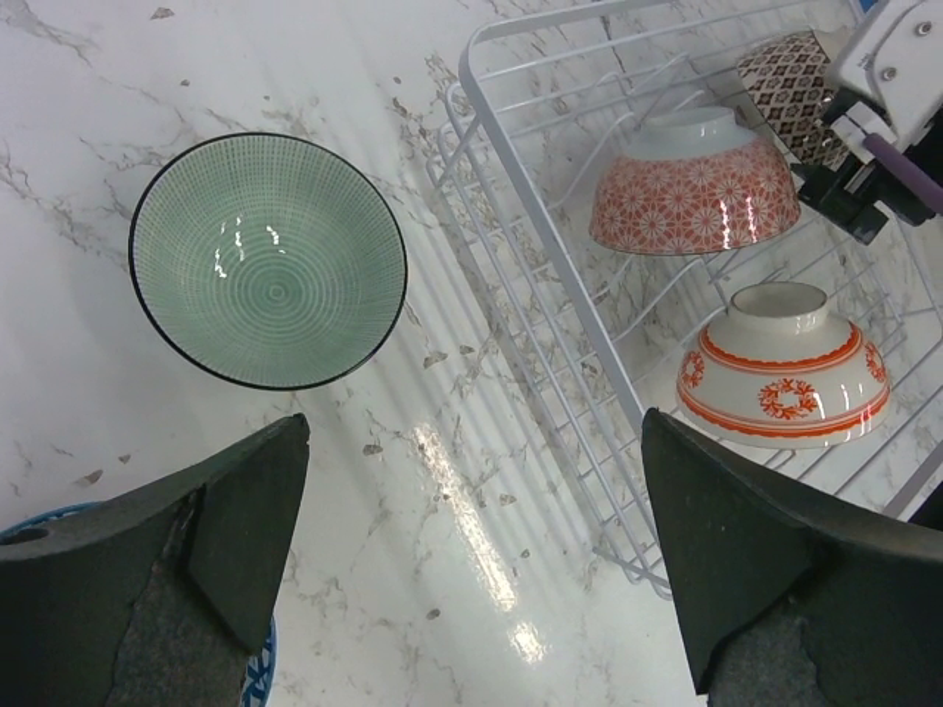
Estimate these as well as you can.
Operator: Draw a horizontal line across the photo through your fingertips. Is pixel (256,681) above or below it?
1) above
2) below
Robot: 2)
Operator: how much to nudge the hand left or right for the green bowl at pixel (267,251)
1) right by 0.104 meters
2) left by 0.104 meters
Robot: 2)
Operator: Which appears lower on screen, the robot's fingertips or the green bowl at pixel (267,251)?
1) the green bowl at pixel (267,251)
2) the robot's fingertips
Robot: 2)
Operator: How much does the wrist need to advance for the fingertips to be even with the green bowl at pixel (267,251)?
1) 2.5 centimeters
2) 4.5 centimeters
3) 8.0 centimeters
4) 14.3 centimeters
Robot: 4)
